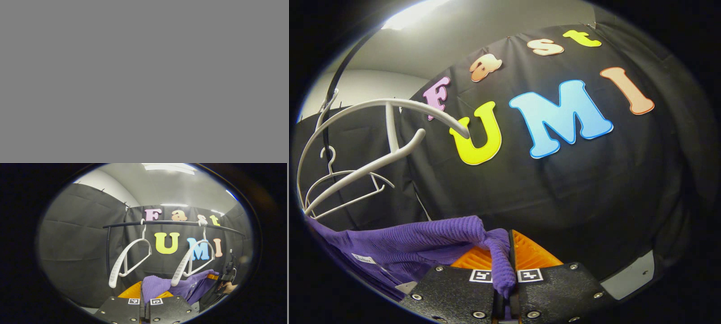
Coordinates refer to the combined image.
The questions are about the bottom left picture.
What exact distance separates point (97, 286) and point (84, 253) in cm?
55.5

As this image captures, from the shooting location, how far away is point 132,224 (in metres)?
0.314

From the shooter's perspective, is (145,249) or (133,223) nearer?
(133,223)

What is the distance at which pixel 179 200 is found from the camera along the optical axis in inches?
74.48

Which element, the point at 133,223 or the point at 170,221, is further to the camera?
the point at 133,223

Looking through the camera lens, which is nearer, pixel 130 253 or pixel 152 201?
pixel 130 253

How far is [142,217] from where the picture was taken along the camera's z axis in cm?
111.6

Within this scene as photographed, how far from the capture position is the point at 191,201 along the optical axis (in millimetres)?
1631

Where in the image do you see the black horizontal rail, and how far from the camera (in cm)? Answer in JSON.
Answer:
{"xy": [170, 223], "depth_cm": 26.0}

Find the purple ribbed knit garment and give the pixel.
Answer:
(154, 288)

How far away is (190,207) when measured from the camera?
0.896m

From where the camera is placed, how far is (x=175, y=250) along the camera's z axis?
0.811m

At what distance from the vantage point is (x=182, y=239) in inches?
32.11

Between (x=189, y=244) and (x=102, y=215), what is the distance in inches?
48.29

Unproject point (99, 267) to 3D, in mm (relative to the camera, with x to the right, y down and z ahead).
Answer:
(-582, 341, 774)

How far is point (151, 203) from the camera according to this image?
2.446 metres

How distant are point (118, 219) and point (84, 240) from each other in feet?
2.251

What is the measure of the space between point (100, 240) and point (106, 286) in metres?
0.799

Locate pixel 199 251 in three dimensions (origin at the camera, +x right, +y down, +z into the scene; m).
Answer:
(0.673, 0.105, 0.658)
